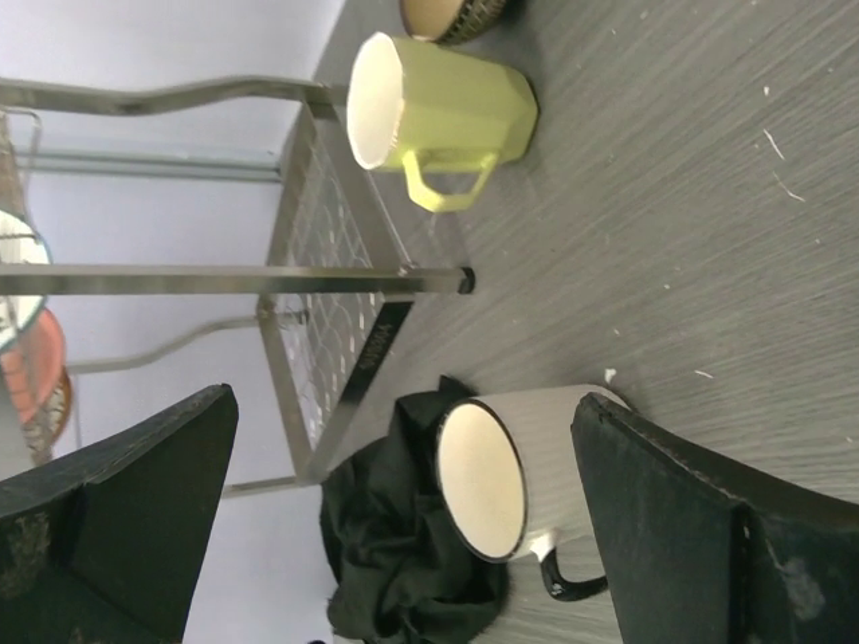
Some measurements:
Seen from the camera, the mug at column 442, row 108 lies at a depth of 34.7 cm.
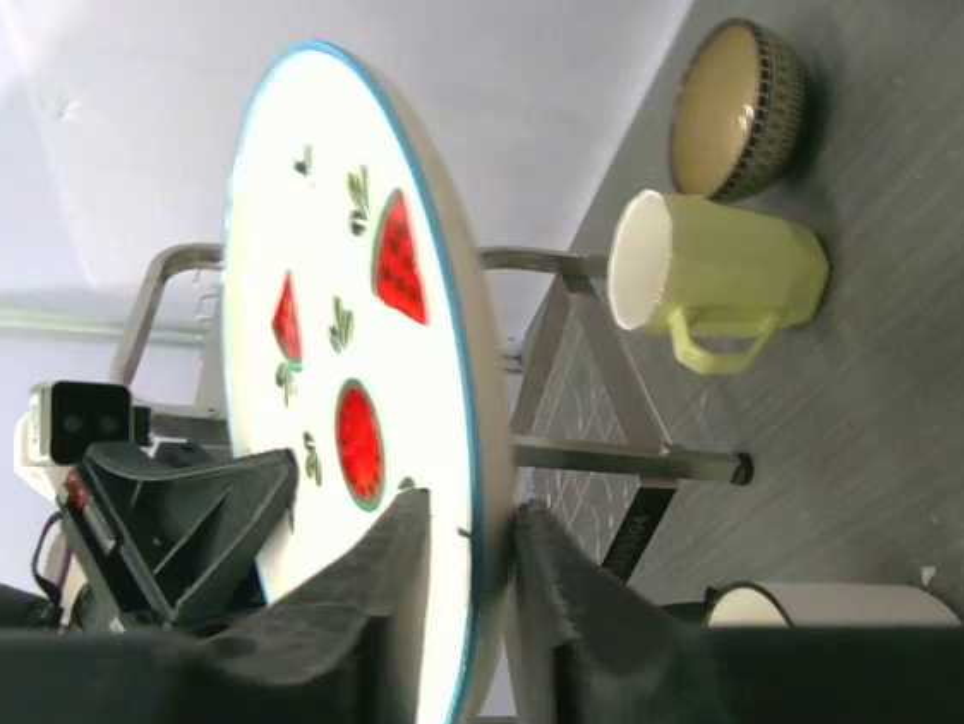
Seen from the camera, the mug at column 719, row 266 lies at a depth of 40.7 cm.
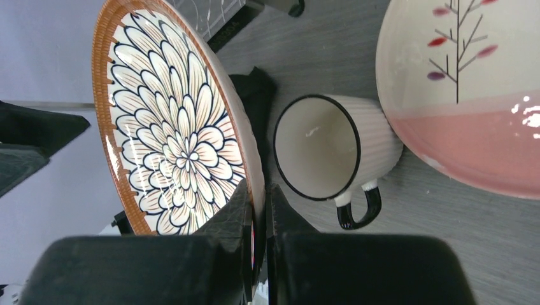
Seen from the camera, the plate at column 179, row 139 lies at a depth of 19.3 cm.
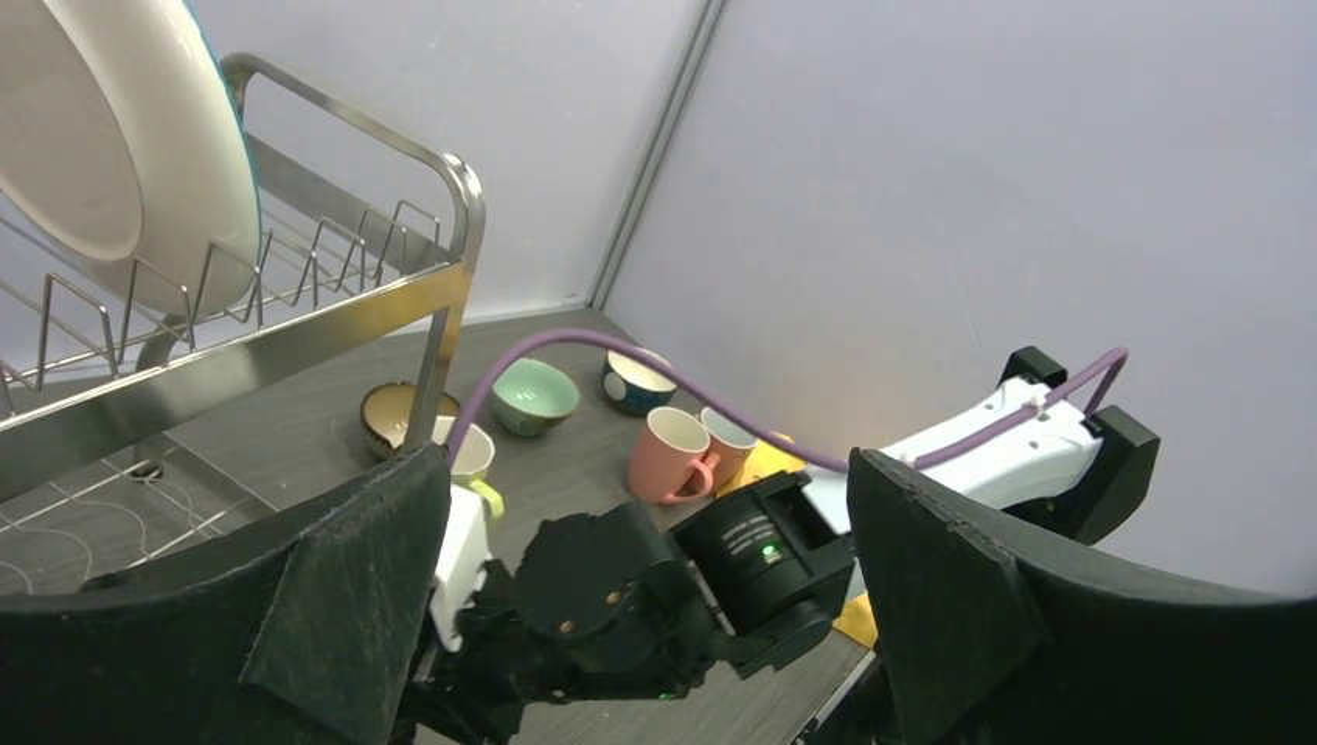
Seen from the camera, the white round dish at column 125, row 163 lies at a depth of 25.8 cm.
